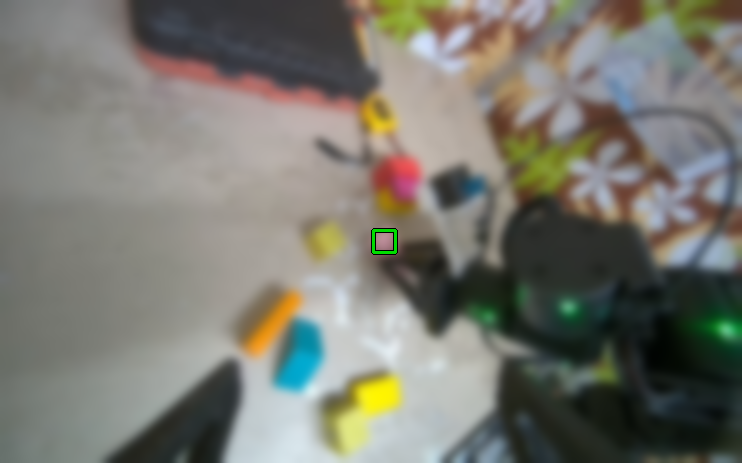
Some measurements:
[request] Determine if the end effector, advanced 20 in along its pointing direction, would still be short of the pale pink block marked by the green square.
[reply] no
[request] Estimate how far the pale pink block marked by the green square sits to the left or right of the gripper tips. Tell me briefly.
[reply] Around 0.9 in to the right.
